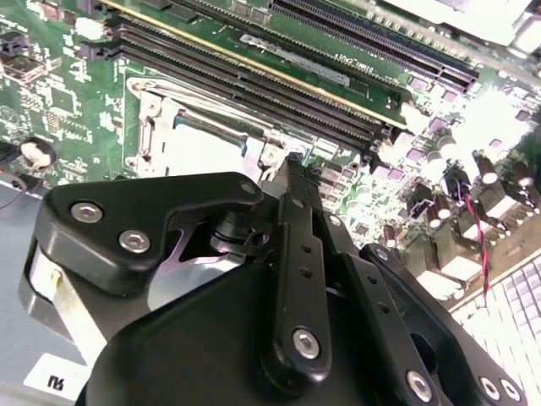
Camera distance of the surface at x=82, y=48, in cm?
I'd estimate 15.2cm.

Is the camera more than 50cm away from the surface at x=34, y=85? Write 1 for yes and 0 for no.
0

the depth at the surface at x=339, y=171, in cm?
It's 18.1cm away.

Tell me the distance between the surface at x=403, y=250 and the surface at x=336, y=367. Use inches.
Roughly 6.4in in a straight line.

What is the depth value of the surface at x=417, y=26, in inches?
It's roughly 2.9in from the lens.

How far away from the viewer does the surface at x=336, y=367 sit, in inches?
I'd estimate 2.7in.

